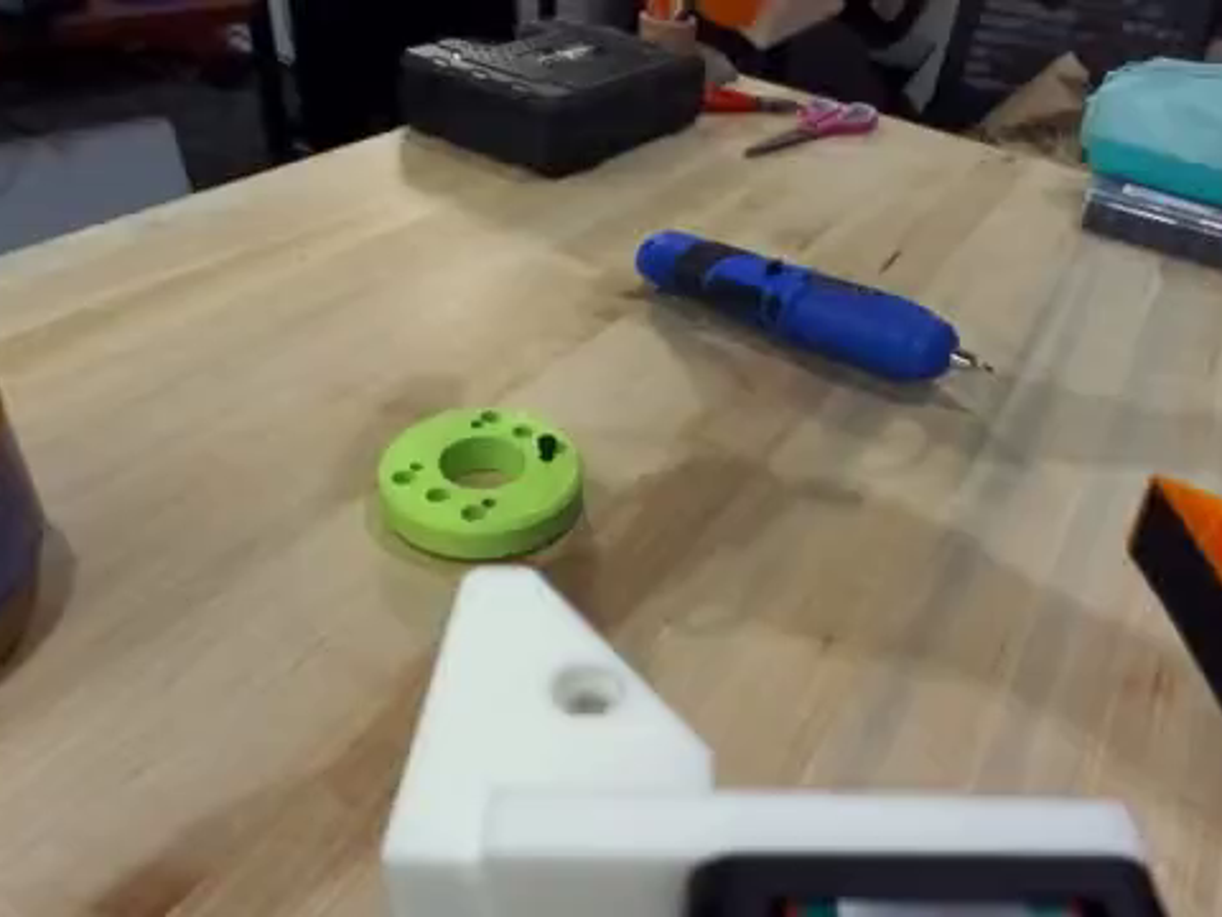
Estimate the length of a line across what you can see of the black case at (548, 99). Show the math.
Physical size ≈ 26.3 cm
Endpoints: (405, 124), (701, 73)
Apparent size = √((701 − 405)² + (124 − 73)²) = 300 px
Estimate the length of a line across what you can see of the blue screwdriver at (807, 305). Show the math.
Physical size ≈ 4.4 cm
Endpoints: (794, 347), (818, 274)
Apparent size = √((818 − 794)² + (347 − 274)²) = 77 px
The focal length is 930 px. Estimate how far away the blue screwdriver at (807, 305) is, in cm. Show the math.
Depth = focal length × physical size / apparent size = 930 × 4.4 / 77 = 53.1 cm
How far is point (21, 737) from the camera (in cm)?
30.3
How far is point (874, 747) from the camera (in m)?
0.340
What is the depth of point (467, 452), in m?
0.423
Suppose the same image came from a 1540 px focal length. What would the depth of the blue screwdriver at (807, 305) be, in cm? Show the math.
Depth = focal length × physical size / apparent size = 1540 × 4.4 / 77 = 88.0 cm
